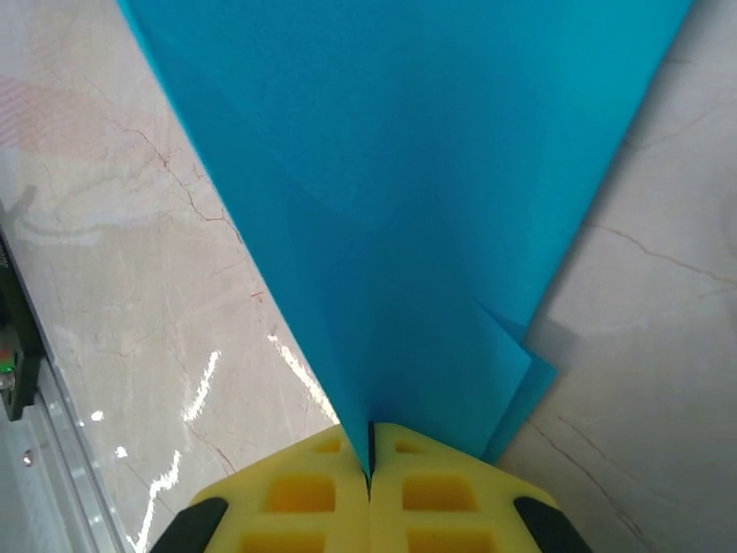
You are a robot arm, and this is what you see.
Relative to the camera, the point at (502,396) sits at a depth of 7.5 cm.
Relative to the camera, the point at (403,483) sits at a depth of 6.8 cm.
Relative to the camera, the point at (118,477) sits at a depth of 19.7 cm.
